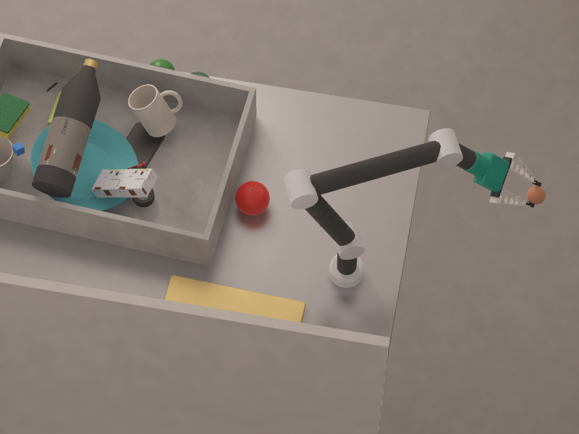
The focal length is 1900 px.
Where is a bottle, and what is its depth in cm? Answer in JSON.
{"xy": [69, 134], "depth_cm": 410.8}
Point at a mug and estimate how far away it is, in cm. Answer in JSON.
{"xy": [154, 109], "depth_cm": 422.0}
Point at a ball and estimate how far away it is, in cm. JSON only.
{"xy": [536, 194], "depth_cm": 403.5}
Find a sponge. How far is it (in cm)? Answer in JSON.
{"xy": [11, 113], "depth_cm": 422.5}
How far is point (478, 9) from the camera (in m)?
5.497
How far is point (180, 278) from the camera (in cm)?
412.8
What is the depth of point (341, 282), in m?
4.108
